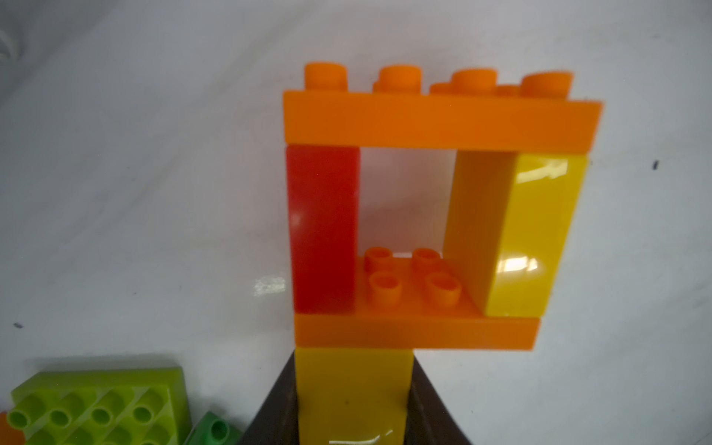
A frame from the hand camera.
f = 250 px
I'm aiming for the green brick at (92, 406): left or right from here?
Left.
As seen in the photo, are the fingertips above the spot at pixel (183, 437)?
Yes.
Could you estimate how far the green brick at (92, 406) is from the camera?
4.0 inches.
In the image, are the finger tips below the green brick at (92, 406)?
No.
